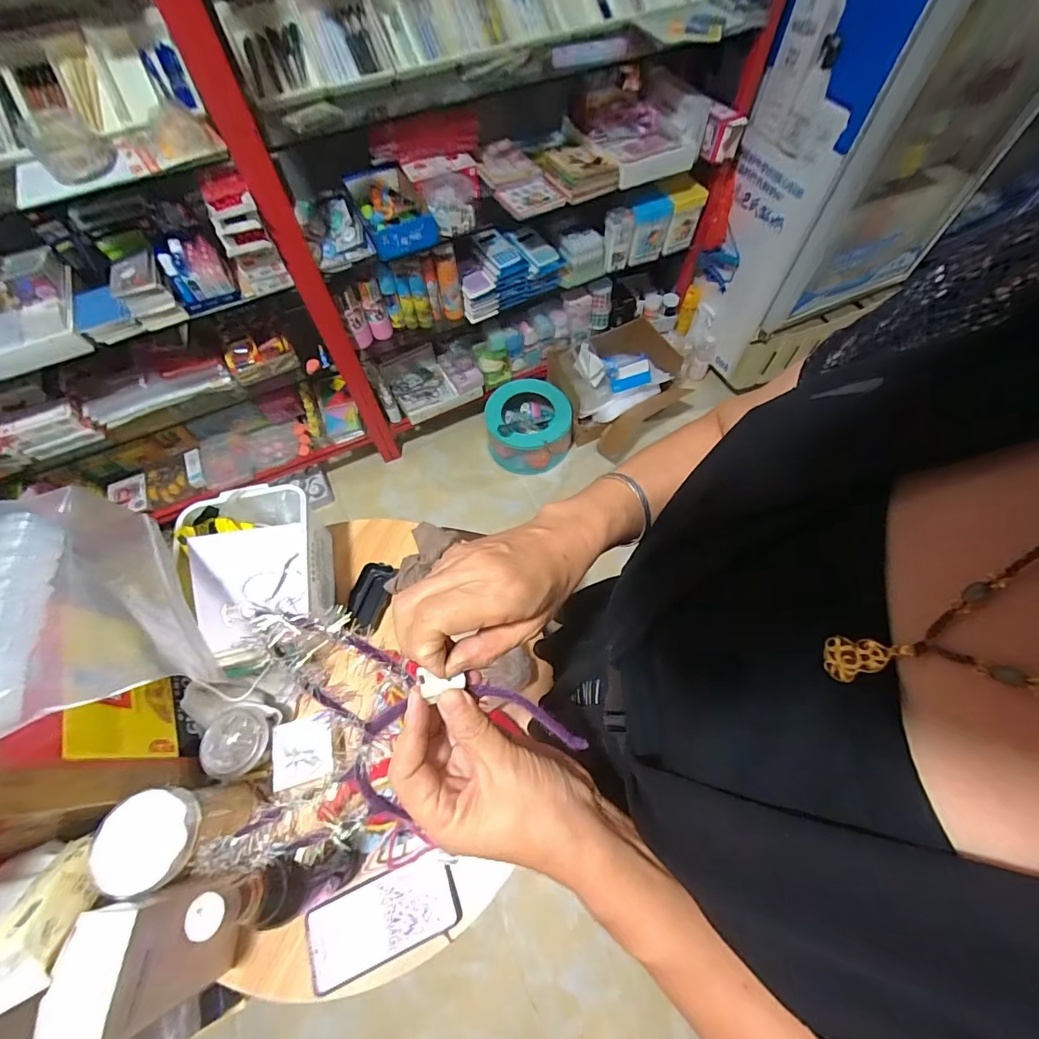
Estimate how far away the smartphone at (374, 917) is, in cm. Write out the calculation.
Edges: (310, 957), (454, 881)
True span parallel to the image plane ≈ 18.5 cm
Span in pixels = √((454 − 310)² + (957 − 881)²) = 163 px
Focal length ≈ 450 px
Depth = focal length × true span ÷ span in pixels = 450 × 18.5 ÷ 163 = 51.1 cm
